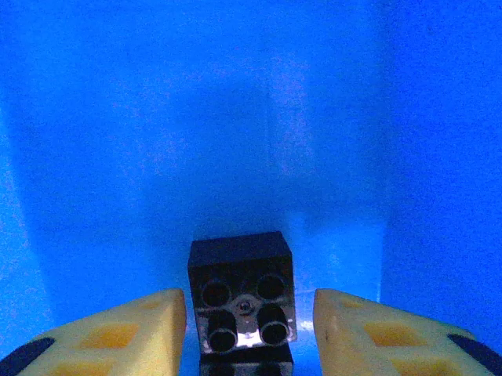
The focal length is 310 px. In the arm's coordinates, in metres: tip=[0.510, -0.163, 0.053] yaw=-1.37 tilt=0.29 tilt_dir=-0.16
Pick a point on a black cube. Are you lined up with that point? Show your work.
Black cube: at (240, 289)
Spot straight below the gripper: (248, 302)
Offset right in the picture ≈ -0.003 m
Offset up in the picture ≈ 0.005 m
Picture right, in the arm's axes = (cos(yaw), sin(yaw)) = (cos(-1.37), sin(-1.37)) = (0.199, -0.980)
Picture up, in the arm's axes = (-sin(yaw), cos(yaw)) = (0.980, 0.199)
Move = offset right * picture right + offset up * picture up = -0.003 * (0.199, -0.980) + 0.005 * (0.980, 0.199) = (0.004, 0.004) m
Goal = tip + move = (0.510, -0.163) + (0.004, 0.004) = (0.514, -0.159) m
Distance to move = sqrt(0.004^2 + 0.004^2) = 0.006 m
Lined up (within 0.02 m)? 0.006 < 0.02, so yes
